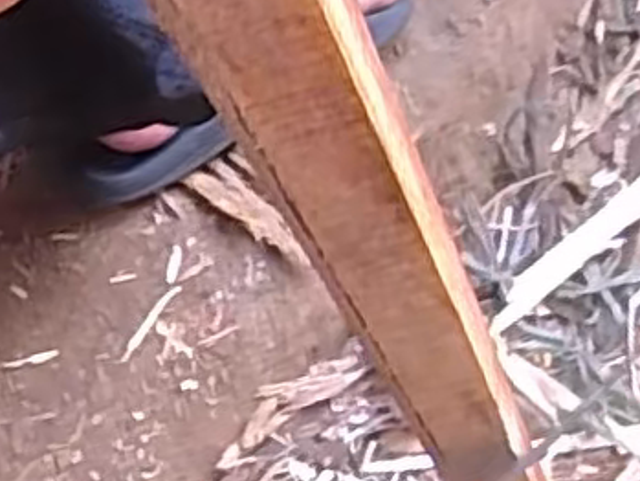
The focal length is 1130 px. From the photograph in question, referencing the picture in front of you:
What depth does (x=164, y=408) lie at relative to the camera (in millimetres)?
706

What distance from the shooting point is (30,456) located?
0.679 meters

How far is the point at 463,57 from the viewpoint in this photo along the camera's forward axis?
834mm

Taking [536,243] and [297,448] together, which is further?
[536,243]

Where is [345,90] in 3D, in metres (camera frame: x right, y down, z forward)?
(0.007, -0.043, 0.339)

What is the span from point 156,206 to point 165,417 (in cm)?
13.8

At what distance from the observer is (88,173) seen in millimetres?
737

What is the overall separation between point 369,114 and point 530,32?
0.573 metres

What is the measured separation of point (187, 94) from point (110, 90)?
4.3 centimetres

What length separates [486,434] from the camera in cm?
52.4

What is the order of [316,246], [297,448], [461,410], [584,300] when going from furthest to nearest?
[584,300] > [297,448] > [461,410] > [316,246]

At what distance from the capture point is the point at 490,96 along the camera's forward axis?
84.3 cm

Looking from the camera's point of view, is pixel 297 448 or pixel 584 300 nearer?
pixel 297 448

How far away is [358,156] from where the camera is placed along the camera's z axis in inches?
14.29

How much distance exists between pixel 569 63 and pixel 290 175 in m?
0.595

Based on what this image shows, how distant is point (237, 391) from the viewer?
2.364ft

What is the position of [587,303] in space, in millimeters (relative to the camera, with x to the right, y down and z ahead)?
(192, 47, 837)

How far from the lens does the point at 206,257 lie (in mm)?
739

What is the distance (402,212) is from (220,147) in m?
0.378

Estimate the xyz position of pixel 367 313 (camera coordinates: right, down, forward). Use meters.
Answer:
(0.018, 0.028, 0.437)

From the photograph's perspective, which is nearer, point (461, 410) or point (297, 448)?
point (461, 410)

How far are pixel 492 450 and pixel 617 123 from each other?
1.475 ft

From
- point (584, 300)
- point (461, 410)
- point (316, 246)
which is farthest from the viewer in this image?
point (584, 300)
